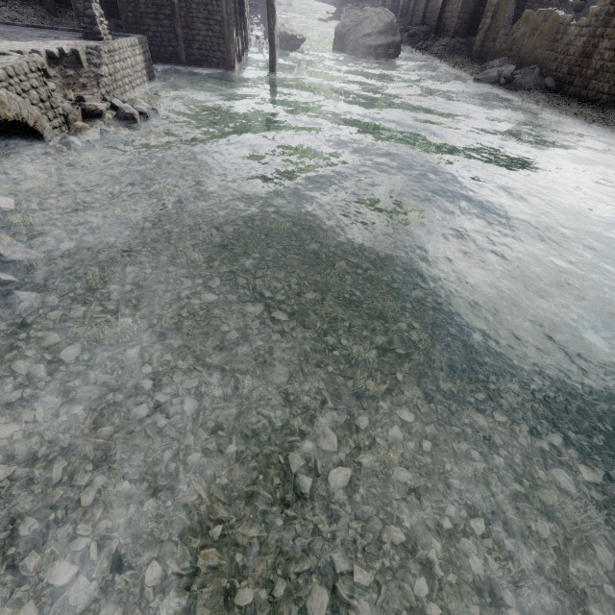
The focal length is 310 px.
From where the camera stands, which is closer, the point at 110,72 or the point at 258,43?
the point at 110,72

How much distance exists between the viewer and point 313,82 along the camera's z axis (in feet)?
66.0

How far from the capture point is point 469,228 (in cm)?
804

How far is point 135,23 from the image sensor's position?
15555 mm

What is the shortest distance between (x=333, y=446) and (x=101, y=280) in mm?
4282

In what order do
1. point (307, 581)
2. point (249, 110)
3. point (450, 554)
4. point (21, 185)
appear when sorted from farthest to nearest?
point (249, 110) > point (21, 185) > point (450, 554) > point (307, 581)

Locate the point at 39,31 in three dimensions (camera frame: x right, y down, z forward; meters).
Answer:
(-10.45, -10.79, 12.01)

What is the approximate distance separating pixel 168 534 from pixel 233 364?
1.94m

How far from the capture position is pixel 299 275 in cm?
584

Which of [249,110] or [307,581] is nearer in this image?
[307,581]

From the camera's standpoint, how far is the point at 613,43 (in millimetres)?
15812

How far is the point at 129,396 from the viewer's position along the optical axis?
3.74 metres

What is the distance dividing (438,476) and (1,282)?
6313mm

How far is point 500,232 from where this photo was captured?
8047 millimetres

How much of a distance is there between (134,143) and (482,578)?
1178 cm

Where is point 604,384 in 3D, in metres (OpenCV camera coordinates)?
(4.60, 1.20, 4.75)

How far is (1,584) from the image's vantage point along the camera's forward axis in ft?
8.17

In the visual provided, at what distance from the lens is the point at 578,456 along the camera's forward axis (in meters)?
3.91

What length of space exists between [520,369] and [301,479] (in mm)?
3833

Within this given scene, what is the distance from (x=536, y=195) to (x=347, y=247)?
774 cm

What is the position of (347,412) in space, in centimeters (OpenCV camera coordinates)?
(52, 136, 398)

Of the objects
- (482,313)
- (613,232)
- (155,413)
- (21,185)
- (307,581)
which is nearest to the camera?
(307,581)

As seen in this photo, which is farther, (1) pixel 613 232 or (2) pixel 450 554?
(1) pixel 613 232
